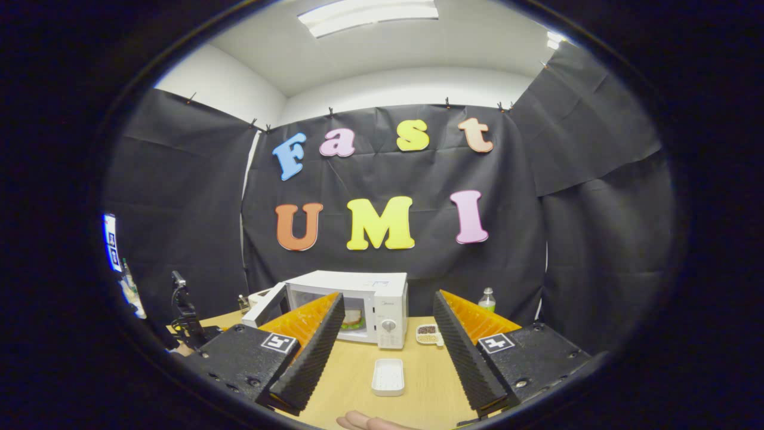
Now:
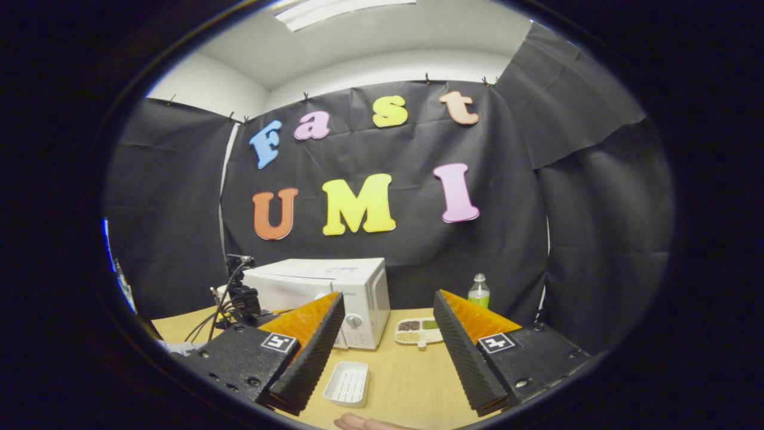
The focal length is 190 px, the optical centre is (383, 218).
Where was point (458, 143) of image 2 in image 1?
[473, 170]
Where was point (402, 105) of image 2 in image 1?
[424, 130]
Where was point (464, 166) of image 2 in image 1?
[478, 193]
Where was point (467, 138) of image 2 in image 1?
[482, 166]
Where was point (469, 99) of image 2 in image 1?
[485, 126]
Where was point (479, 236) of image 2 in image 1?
[487, 255]
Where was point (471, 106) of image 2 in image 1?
[486, 133]
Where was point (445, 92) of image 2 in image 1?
[464, 119]
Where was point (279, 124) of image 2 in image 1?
[304, 137]
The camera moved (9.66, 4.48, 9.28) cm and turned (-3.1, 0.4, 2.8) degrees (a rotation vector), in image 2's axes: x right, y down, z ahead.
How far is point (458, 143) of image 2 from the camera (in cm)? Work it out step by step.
In image 1: (473, 170)
Lens distortion: too large to triangulate
Estimated depth ≈ 75.1 cm
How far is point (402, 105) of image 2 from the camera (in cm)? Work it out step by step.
In image 1: (424, 130)
Lens distortion: too large to triangulate
Estimated depth ≈ 83.0 cm
